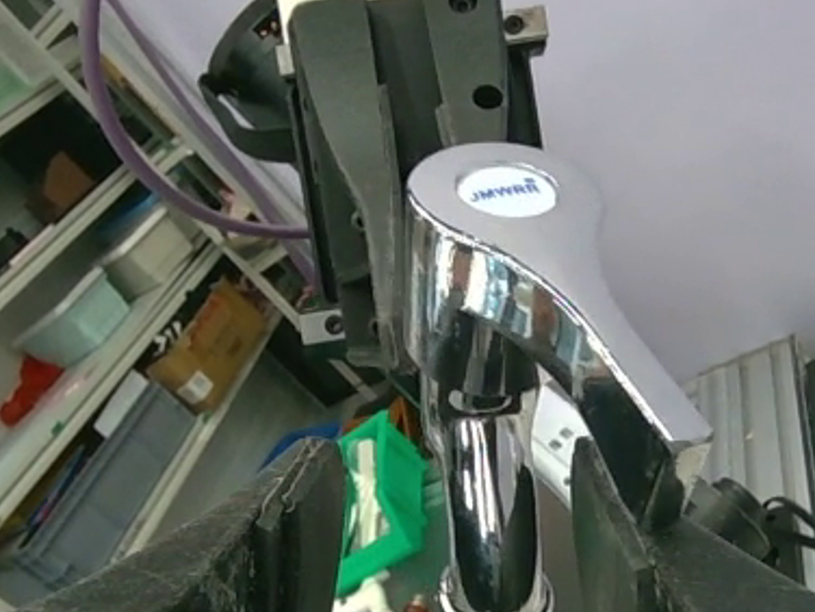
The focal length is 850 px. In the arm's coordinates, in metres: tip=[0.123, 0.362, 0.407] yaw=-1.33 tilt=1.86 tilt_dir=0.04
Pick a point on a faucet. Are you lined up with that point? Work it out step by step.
Faucet: pixel (512, 302)
Going straight down, the gripper lands at: (454, 458)
Gap right in the image ≈ 0.030 m
Gap up in the image ≈ -0.019 m, after correcting for the viewing angle (in raw pixels, the point is above the landing spot)
Image right, in the arm's axes = (cos(yaw), sin(yaw)) = (cos(-1.33), sin(-1.33)) = (0.238, -0.971)
Image up, in the arm's axes = (-sin(yaw), cos(yaw)) = (0.971, 0.238)
Move = gap right · image right + gap up · image up = 0.030 · (0.238, -0.971) + (-0.019) · (0.971, 0.238) = (-0.011, -0.034) m
Target = tip + move = (0.123, 0.362) + (-0.011, -0.034) = (0.112, 0.328) m
Length of the move = √((-0.011)² + (-0.034)²) = 0.036 m
Lined up (within 0.02 m)? 0.036 ≥ 0.02, so no
